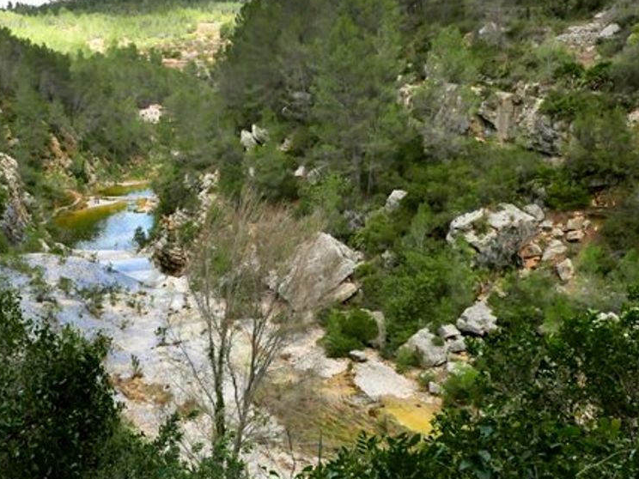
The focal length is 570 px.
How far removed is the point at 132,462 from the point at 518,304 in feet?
50.6

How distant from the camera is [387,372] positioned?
18.3 m

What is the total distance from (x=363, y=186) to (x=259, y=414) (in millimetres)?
17768

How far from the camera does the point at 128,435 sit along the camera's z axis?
6.72 meters

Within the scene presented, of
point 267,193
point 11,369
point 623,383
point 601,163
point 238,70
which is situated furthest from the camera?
point 238,70

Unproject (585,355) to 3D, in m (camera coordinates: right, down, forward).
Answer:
(1.81, 0.81, 4.14)

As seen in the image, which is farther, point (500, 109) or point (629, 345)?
point (500, 109)

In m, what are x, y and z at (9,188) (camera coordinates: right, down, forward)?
(-16.39, -2.74, 28.14)

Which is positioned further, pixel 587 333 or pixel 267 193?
pixel 267 193

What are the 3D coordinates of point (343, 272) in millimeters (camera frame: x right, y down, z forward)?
(811, 1248, 21217)

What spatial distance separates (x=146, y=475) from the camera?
6.31 meters

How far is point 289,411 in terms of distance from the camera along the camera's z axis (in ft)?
47.4

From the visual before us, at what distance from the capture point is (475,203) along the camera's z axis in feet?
78.8

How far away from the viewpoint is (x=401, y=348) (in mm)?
18839

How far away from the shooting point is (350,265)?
75.7 ft

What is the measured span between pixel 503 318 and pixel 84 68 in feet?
231

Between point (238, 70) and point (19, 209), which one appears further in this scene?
point (238, 70)

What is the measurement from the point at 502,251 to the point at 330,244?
6.74 meters

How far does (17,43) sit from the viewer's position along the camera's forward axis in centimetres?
5954

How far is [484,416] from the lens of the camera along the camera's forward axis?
3.28 metres

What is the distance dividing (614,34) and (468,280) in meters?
17.9

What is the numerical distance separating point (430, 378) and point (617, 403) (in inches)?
542

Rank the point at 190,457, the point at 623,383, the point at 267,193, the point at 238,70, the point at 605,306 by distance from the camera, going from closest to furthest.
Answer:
the point at 623,383 < the point at 190,457 < the point at 605,306 < the point at 267,193 < the point at 238,70
